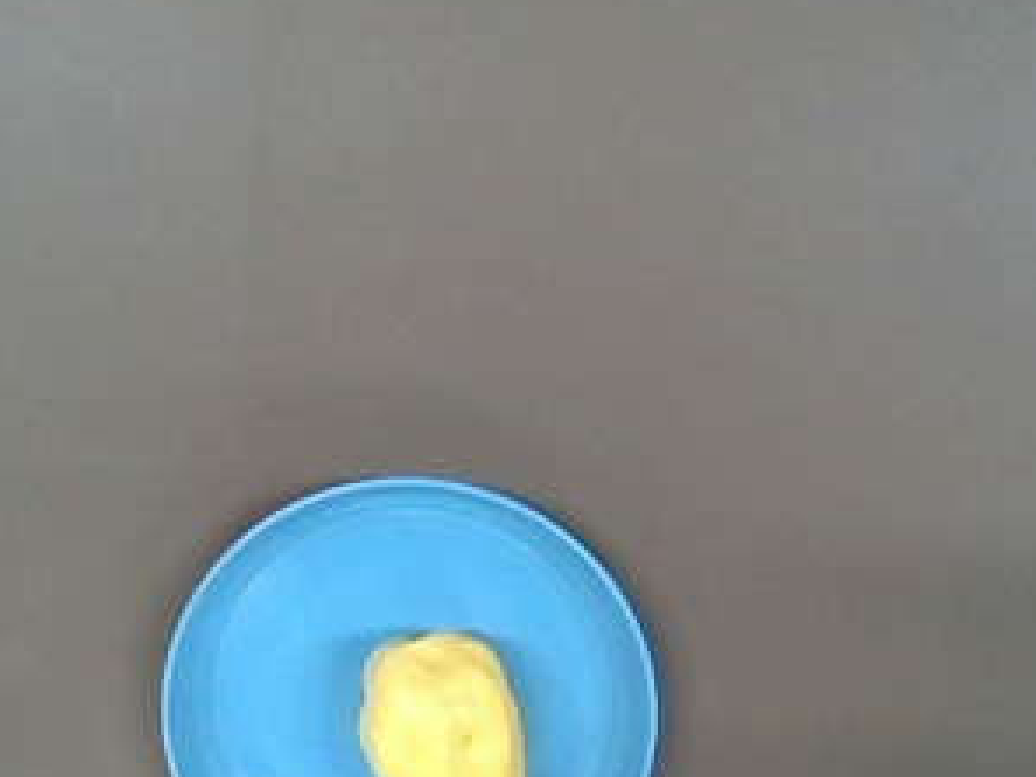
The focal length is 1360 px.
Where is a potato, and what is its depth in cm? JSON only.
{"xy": [442, 740], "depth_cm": 50.8}
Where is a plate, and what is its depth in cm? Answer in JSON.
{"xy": [250, 715], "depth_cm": 56.0}
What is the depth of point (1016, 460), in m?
0.537
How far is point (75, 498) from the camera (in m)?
0.546
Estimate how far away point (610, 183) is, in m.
0.516
